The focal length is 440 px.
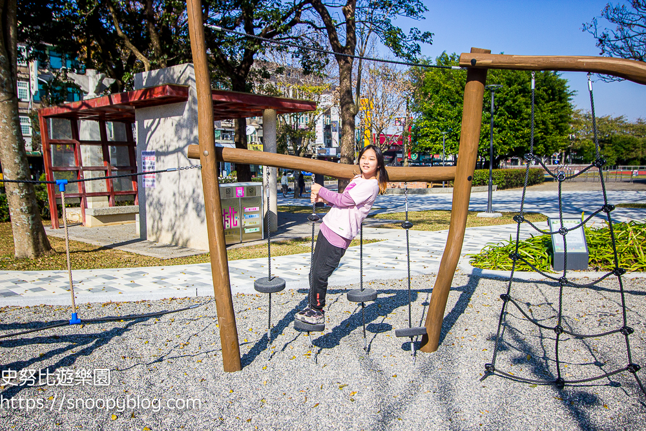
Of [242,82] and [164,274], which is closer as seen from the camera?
[164,274]

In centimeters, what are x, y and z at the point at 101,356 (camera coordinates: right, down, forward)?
(-206, 131, 408)

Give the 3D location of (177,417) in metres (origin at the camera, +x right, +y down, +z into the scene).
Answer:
(-1.03, 1.43, 3.10)

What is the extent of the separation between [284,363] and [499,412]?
1820mm

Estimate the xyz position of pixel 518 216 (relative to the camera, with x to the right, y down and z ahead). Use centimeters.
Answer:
(172, 1, 386)

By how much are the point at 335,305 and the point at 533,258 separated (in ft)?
12.1

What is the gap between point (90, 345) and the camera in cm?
434

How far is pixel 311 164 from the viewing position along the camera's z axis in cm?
406

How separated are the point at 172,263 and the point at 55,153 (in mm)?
8083

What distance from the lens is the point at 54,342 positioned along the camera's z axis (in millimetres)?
4391

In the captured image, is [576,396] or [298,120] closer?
[576,396]

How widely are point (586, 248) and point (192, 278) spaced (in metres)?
6.20

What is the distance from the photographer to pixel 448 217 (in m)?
15.6

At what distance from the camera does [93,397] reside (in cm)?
335

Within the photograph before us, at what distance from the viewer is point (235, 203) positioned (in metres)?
9.94

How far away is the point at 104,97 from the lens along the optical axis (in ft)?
36.1

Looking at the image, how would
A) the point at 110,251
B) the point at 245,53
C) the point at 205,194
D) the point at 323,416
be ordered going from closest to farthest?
the point at 323,416 → the point at 205,194 → the point at 110,251 → the point at 245,53

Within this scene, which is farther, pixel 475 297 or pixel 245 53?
pixel 245 53

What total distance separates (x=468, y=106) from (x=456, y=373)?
237 centimetres

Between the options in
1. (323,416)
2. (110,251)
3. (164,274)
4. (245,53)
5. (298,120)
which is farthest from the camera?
(298,120)

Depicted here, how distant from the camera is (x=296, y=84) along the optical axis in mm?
32312

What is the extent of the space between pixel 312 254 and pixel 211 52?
42.4 feet

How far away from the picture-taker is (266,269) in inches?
295
